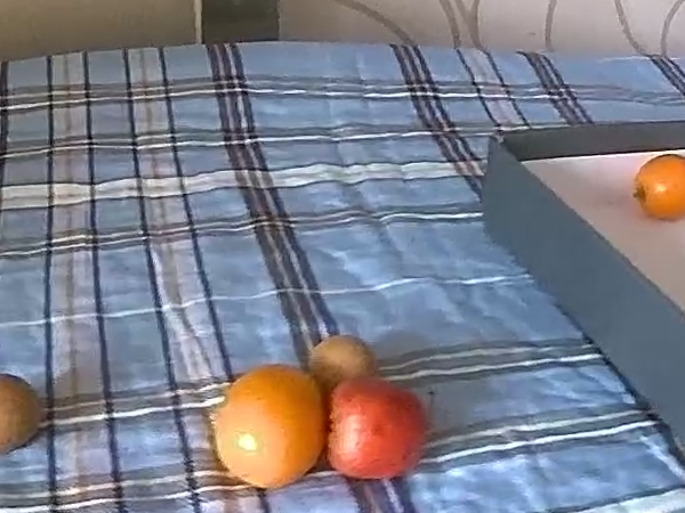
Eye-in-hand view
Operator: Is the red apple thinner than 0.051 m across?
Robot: yes
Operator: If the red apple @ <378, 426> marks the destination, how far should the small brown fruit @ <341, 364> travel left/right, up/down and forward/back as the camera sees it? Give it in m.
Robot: 0.011 to the right / 0.016 down / 0.028 back
